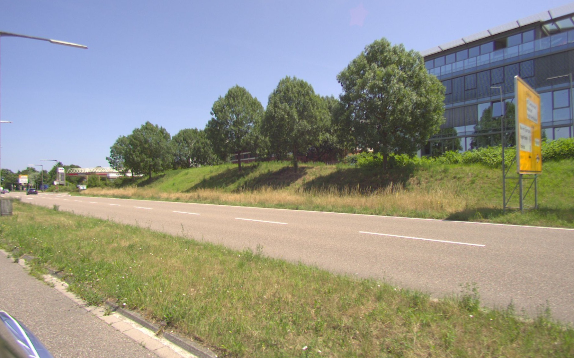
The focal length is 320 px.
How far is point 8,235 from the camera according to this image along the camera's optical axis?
9053mm

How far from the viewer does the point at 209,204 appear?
22227mm

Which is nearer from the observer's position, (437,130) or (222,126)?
(437,130)

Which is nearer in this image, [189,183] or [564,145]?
[564,145]

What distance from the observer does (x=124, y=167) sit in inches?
2255

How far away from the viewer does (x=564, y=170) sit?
18.5 m

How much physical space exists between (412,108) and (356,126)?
3901mm

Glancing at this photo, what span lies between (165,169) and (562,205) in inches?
2359

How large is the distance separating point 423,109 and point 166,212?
18346 millimetres

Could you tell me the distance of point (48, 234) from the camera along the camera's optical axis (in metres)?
8.61

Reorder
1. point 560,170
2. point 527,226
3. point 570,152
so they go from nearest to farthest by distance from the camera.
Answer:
1. point 527,226
2. point 560,170
3. point 570,152

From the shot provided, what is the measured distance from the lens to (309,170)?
32714mm

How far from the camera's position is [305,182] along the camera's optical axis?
97.0 feet

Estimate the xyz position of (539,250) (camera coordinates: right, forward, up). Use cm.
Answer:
(498, 645, -137)

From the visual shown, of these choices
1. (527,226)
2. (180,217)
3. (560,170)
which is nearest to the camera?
(527,226)

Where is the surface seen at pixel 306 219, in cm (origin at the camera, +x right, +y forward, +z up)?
(77, 1251, -155)

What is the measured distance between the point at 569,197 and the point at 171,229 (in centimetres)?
1887

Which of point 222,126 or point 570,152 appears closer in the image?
point 570,152

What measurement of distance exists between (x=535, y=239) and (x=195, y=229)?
958cm

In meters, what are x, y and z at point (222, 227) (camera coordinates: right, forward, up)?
(-2.24, 11.01, -1.63)

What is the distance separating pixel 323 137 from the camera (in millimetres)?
31329

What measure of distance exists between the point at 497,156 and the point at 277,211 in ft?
54.8

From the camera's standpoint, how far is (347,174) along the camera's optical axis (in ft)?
92.5
